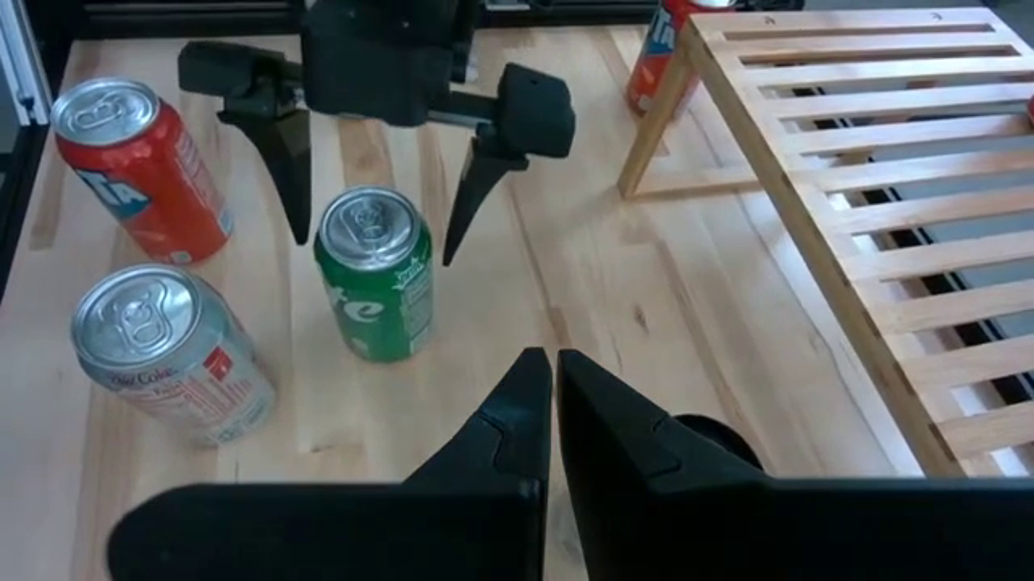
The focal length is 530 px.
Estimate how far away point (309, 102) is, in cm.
20.8
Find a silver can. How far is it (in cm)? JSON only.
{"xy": [162, 347], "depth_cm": 23.8}
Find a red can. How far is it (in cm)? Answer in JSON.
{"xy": [138, 170], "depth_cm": 30.4}
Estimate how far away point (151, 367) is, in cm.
23.5
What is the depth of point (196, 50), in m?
0.233
